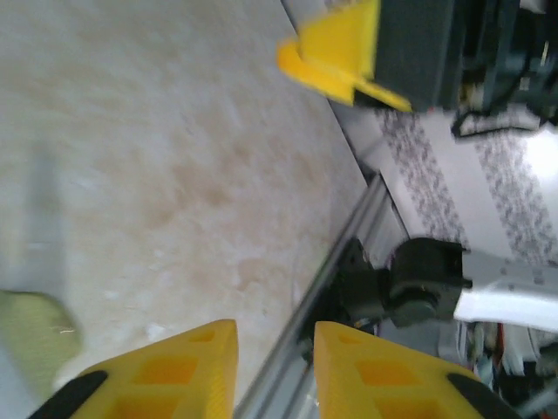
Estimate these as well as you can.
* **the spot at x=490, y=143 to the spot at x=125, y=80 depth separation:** 0.283 meters.
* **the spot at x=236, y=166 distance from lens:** 0.360 meters.
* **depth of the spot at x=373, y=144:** 0.656 meters.
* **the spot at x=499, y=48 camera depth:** 0.157 meters.
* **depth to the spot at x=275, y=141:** 0.425 meters.
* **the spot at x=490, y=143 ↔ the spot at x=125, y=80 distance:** 0.560 meters.
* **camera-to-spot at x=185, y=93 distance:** 0.329 meters.
